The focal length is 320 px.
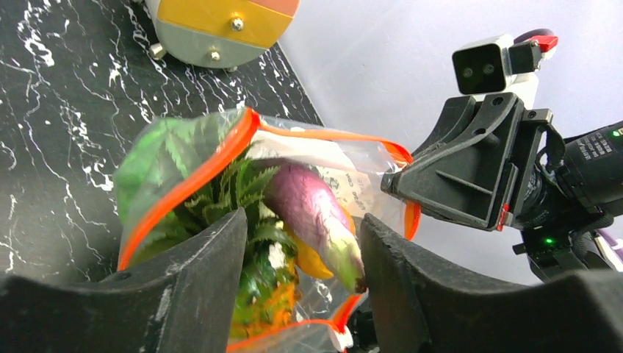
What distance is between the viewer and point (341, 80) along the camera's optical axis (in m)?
0.81

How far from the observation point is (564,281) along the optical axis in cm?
3.5

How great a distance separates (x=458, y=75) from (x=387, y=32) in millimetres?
494

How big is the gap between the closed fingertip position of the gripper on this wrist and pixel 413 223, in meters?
0.10

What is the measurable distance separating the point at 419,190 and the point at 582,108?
21.30 inches

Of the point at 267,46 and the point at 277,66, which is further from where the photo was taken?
the point at 277,66

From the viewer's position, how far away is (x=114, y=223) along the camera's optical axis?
0.39 meters

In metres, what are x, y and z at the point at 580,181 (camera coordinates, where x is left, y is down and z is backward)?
(-0.220, 0.001, -0.251)

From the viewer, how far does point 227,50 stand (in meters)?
0.57

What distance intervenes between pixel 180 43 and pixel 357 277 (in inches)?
19.92

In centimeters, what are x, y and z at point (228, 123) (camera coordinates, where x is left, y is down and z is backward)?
(3.8, -2.7, -15.7)

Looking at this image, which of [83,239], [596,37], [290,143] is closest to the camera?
[290,143]

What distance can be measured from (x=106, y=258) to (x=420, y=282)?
395 millimetres

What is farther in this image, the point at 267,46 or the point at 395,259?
the point at 267,46

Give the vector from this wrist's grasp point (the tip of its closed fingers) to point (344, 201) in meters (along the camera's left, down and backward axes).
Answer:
(-0.028, -0.005, -0.060)

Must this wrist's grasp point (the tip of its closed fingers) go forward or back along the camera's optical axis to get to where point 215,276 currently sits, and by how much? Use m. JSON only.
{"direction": "back", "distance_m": 0.048}

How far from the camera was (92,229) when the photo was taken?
368 millimetres

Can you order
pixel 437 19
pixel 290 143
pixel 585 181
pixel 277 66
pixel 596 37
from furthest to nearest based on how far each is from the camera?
pixel 277 66
pixel 437 19
pixel 596 37
pixel 585 181
pixel 290 143

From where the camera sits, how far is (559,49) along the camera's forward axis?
542 millimetres

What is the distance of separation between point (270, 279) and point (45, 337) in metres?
0.17

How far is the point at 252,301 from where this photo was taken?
19.4 cm

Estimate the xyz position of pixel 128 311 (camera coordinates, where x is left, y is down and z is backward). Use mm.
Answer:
(30, 22, -53)

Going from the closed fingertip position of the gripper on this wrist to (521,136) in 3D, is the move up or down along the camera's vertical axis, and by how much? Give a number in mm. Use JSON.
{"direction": "up", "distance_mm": 51}

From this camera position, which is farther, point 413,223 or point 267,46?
point 267,46

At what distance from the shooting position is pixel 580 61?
528 millimetres

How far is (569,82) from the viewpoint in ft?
1.78

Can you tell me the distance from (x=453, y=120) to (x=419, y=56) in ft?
1.66
